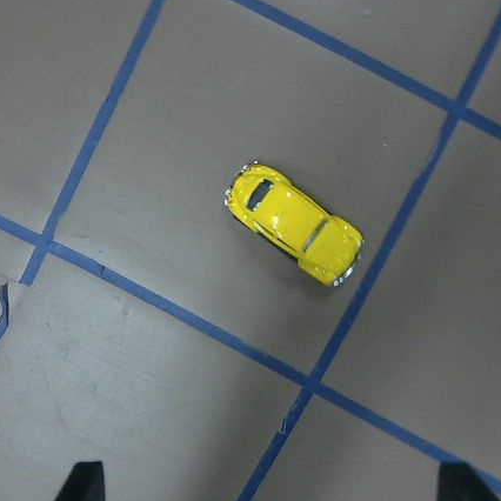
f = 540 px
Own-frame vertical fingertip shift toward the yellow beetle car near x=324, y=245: up
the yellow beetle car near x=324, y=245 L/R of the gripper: right
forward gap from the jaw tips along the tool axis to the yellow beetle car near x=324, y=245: 25 cm
